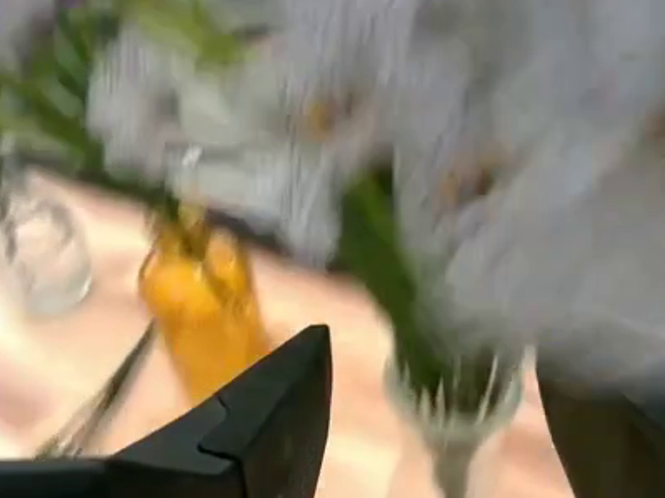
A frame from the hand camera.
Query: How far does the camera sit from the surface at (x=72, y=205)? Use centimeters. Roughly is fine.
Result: 59 cm
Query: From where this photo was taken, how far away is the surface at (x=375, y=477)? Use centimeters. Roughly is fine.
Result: 30 cm
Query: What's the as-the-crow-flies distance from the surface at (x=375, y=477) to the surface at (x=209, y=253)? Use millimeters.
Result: 158 mm
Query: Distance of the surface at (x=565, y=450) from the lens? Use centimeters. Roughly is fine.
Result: 9 cm
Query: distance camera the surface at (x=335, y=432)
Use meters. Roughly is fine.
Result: 0.33 m
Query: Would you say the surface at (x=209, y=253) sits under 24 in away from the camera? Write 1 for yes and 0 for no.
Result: 1
